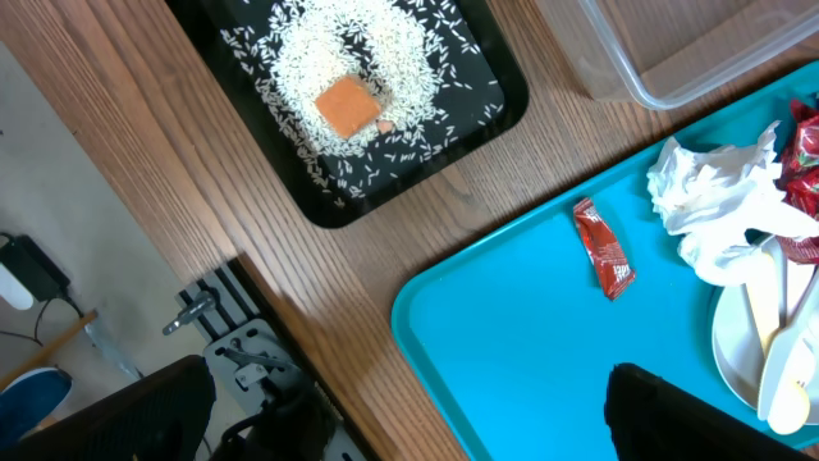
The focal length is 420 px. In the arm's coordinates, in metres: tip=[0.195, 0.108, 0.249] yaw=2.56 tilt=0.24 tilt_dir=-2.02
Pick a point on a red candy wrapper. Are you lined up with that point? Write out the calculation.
Red candy wrapper: pixel (616, 274)
Where the gripper would land: (420, 205)
Error right in the image ≈ 0.158 m
Error up in the image ≈ -0.051 m
Image right, in the arm's axes = (cos(yaw), sin(yaw)) = (cos(2.56), sin(2.56)) = (-0.836, 0.549)
Image up, in the arm's axes = (-sin(yaw), cos(yaw)) = (-0.549, -0.836)
Move = error right · image right + error up · image up = 0.158 · (-0.836, 0.549) + (-0.051) · (-0.549, -0.836) = (-0.104, 0.129) m
New position = tip + move = (0.195, 0.108) + (-0.104, 0.129) = (0.091, 0.237) m
Distance to move = √((-0.104)² + 0.129²) = 0.166 m
Lined up (within 0.02 m)? 0.166 ≥ 0.02, so no
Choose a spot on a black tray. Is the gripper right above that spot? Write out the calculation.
Black tray: pixel (232, 18)
Where the gripper would land: (420, 205)
Error right in the image ≈ -0.148 m
Error up in the image ≈ 0.145 m
Image right, in the arm's axes = (cos(yaw), sin(yaw)) = (cos(2.56), sin(2.56)) = (-0.836, 0.549)
Image up, in the arm's axes = (-sin(yaw), cos(yaw)) = (-0.549, -0.836)
Move = error right · image right + error up · image up = -0.148 · (-0.836, 0.549) + 0.145 · (-0.549, -0.836) = (0.044, -0.202) m
New position = tip + move = (0.195, 0.108) + (0.044, -0.202) = (0.239, -0.094) m
Distance to move = √(0.044² + (-0.202)²) = 0.207 m
Lined up (within 0.02 m)? 0.207 ≥ 0.02, so no
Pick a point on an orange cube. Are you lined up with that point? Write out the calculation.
Orange cube: pixel (348, 106)
Where the gripper would land: (420, 205)
Error right in the image ≈ -0.053 m
Error up in the image ≈ 0.077 m
Image right, in the arm's axes = (cos(yaw), sin(yaw)) = (cos(2.56), sin(2.56)) = (-0.836, 0.549)
Image up, in the arm's axes = (-sin(yaw), cos(yaw)) = (-0.549, -0.836)
Move = error right · image right + error up · image up = -0.053 · (-0.836, 0.549) + 0.077 · (-0.549, -0.836) = (0.002, -0.093) m
New position = tip + move = (0.195, 0.108) + (0.002, -0.093) = (0.197, 0.015) m
Distance to move = √(0.002² + (-0.093)²) = 0.093 m
Lined up (within 0.02 m)? 0.093 ≥ 0.02, so no
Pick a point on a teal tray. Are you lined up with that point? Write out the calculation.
Teal tray: pixel (513, 333)
Where the gripper would land: (420, 205)
Error right in the image ≈ 0.084 m
Error up in the image ≈ -0.113 m
Image right, in the arm's axes = (cos(yaw), sin(yaw)) = (cos(2.56), sin(2.56)) = (-0.836, 0.549)
Image up, in the arm's axes = (-sin(yaw), cos(yaw)) = (-0.549, -0.836)
Move = error right · image right + error up · image up = 0.084 · (-0.836, 0.549) + (-0.113) · (-0.549, -0.836) = (-0.008, 0.141) m
New position = tip + move = (0.195, 0.108) + (-0.008, 0.141) = (0.187, 0.249) m
Distance to move = √((-0.008)² + 0.141²) = 0.141 m
Lined up (within 0.02 m)? 0.141 ≥ 0.02, so no
